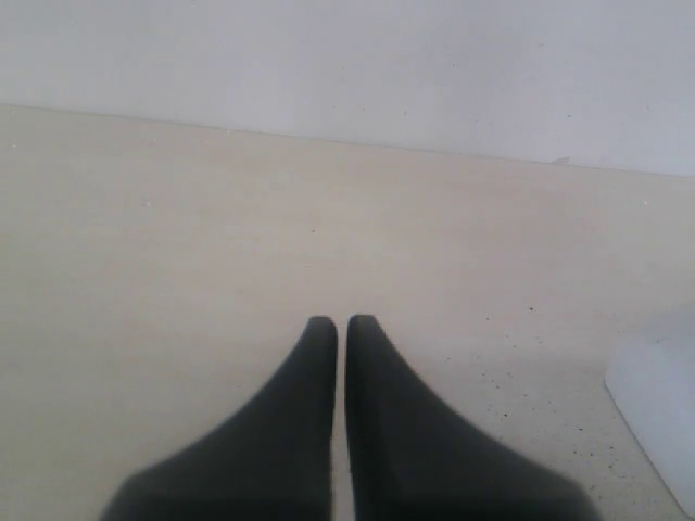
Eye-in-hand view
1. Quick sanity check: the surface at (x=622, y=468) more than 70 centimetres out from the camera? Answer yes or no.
no
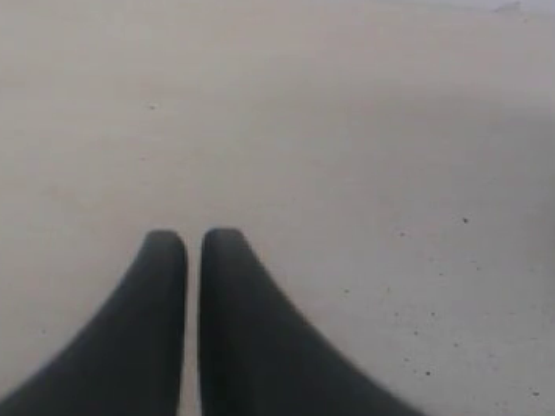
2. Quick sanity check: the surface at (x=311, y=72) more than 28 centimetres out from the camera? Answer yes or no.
yes
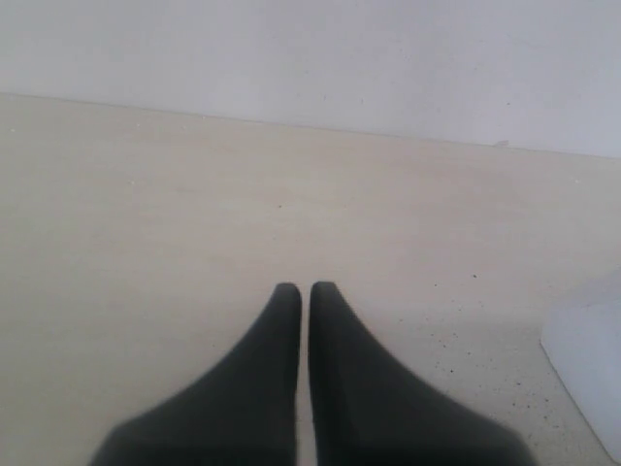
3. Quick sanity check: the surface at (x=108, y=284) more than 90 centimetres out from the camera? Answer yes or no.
no
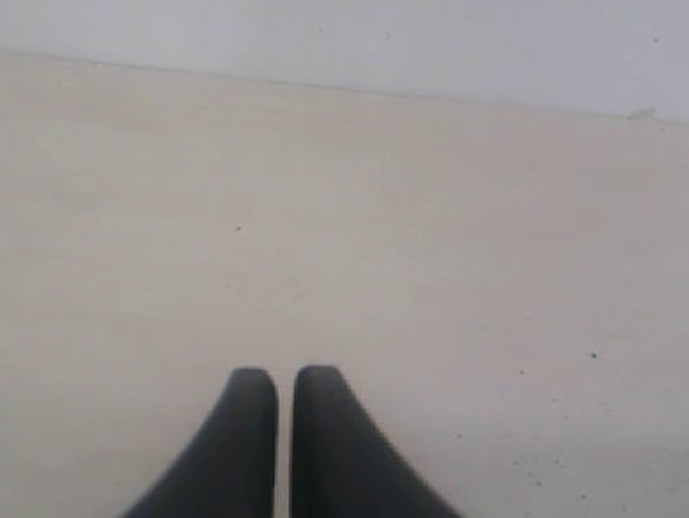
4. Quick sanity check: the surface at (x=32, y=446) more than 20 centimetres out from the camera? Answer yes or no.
yes
